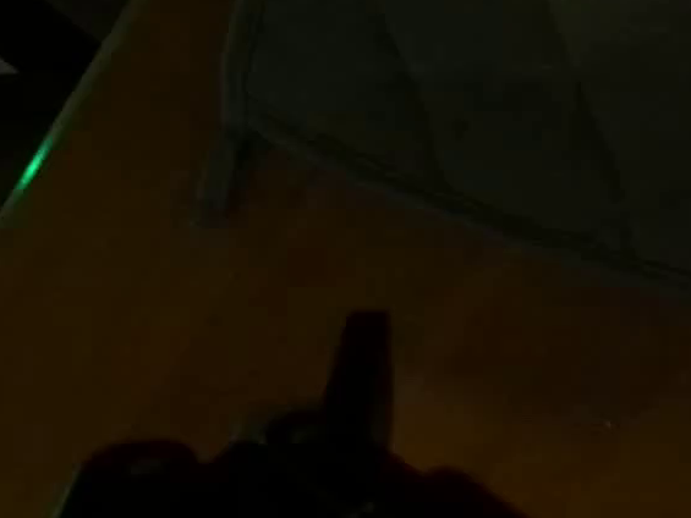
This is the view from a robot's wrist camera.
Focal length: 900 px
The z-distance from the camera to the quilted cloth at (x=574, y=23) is 12 in.
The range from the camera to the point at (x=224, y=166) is 13 in.
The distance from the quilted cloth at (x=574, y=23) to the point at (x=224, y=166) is 5 in.
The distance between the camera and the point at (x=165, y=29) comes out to 13 in.
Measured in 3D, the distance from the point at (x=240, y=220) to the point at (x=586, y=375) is 5 in.
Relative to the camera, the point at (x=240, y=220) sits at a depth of 13 in.
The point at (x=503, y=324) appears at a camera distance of 13 in.
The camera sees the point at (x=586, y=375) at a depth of 13 in.
